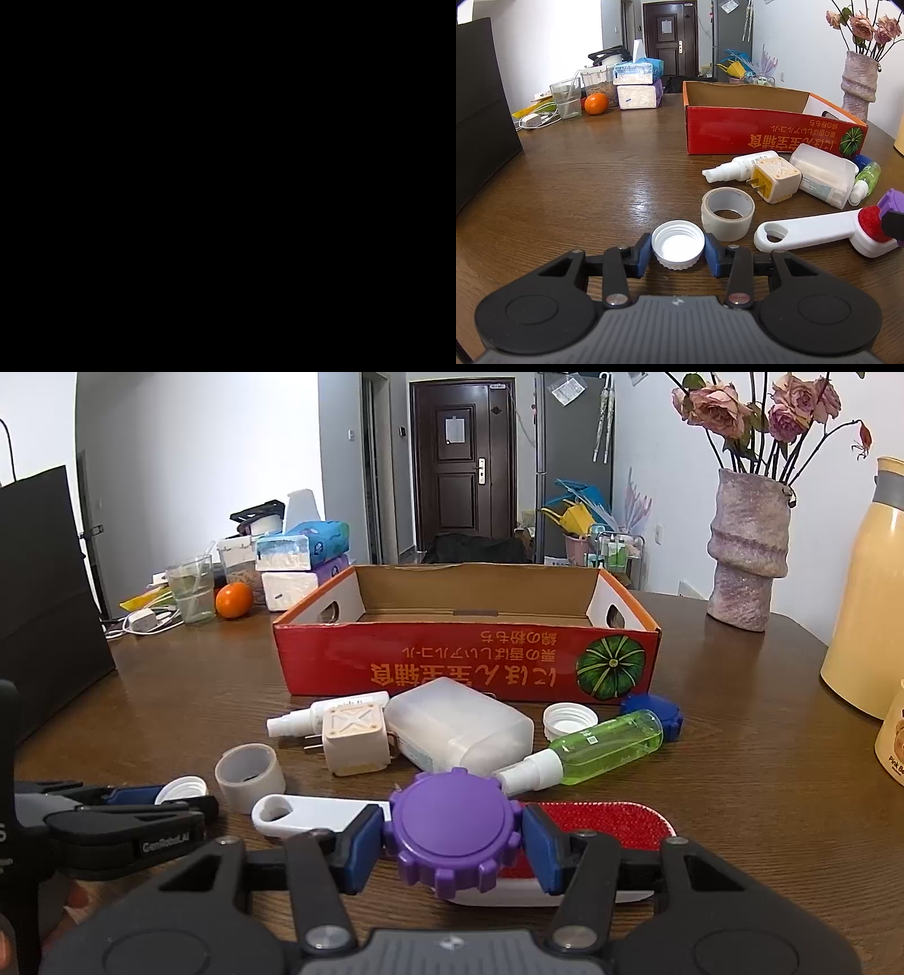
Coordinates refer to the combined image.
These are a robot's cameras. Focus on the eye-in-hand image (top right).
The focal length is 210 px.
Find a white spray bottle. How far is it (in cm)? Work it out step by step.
Position in the image: (730, 166)
Endpoints: (736, 156), (746, 180)
Apparent size = sqrt((746 - 736)^2 + (180 - 156)^2) = 26 px
True size: about 2.9 cm
Distance = focal length * true size / apparent size = 210 * 2.9 / 26 = 23.4 cm
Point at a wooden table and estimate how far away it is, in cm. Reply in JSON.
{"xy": [595, 173], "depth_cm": 26.5}
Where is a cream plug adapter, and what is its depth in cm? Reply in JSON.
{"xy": [775, 179], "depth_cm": 19.0}
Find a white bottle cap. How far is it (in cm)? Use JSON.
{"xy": [678, 243], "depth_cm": 15.1}
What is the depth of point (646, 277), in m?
0.146
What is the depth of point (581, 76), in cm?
49.0
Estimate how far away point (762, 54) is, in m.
1.987
